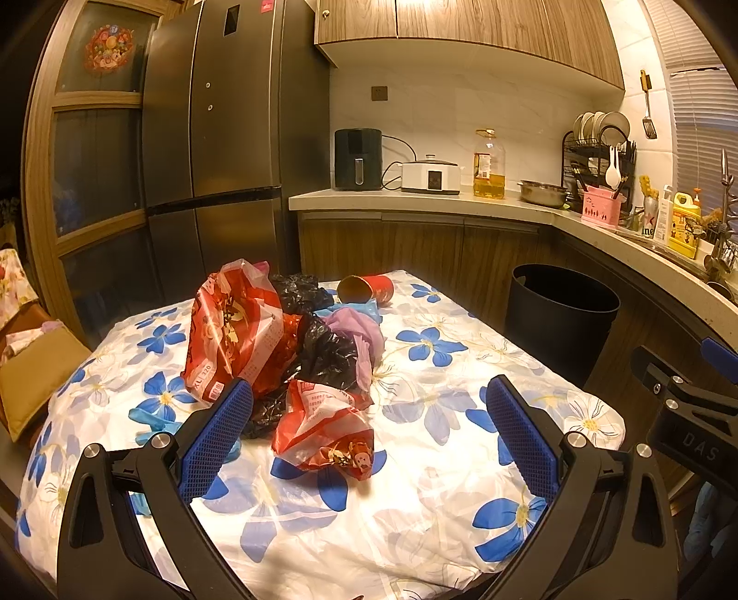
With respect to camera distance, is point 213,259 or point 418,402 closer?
point 418,402

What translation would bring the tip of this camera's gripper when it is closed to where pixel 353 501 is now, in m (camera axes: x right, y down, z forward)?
(-0.011, 0.130, 0.063)

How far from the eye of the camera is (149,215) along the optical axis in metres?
0.981

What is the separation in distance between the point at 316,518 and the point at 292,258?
39.41 inches

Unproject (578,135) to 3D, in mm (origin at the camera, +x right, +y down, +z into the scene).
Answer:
(1057, -833, 946)

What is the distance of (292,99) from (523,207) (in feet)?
3.117

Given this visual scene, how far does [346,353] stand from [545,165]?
1.602 meters

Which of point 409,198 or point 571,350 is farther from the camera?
point 409,198

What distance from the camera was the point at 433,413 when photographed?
0.283 metres

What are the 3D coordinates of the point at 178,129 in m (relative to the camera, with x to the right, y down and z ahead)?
(-0.743, -0.679, 0.781)

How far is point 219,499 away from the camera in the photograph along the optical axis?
0.169 m

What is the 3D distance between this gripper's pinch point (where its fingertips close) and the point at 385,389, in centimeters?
19.7

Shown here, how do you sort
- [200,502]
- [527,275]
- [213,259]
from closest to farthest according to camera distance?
[200,502] → [527,275] → [213,259]

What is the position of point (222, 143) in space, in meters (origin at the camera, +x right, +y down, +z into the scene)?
(-0.512, -0.559, 0.798)

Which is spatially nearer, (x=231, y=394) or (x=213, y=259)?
(x=231, y=394)

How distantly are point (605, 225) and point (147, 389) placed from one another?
1.259 metres

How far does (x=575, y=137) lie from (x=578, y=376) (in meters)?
1.329

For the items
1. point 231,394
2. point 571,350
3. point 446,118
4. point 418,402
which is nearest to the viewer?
point 231,394

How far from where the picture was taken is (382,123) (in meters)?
1.293

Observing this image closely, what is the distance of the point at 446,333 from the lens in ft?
1.415

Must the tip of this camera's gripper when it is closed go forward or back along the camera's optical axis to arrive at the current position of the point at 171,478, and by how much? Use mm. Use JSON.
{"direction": "back", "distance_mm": 83}

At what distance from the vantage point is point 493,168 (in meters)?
1.120

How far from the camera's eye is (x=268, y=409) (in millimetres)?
250

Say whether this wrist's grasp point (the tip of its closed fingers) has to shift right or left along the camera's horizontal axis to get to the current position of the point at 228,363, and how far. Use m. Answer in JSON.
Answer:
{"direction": "left", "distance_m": 0.118}

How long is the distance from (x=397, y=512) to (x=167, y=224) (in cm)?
128.2

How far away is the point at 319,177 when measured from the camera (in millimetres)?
1283

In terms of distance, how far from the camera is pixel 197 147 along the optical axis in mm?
808
